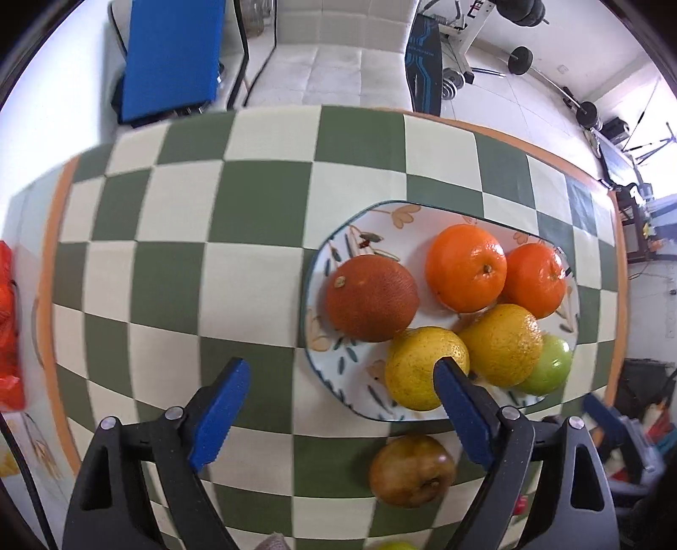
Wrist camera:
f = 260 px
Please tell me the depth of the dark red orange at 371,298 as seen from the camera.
I'd estimate 0.140 m.
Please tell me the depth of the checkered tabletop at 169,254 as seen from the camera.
I'd estimate 0.186 m.
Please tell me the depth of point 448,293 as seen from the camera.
I'd estimate 0.159 m.
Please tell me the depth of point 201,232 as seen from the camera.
I'd estimate 0.190 m.
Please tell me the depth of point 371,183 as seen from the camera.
I'd estimate 0.203 m.
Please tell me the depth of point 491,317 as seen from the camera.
I'd estimate 0.158 m.
